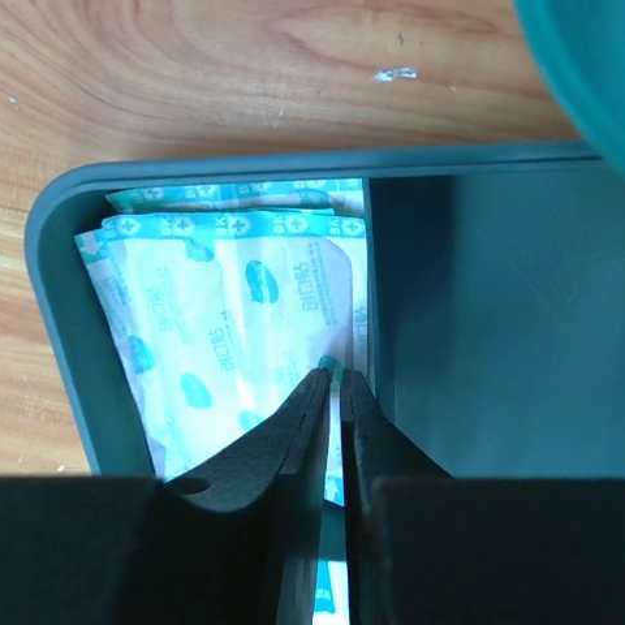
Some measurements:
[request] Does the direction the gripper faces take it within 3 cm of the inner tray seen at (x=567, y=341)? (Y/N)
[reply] N
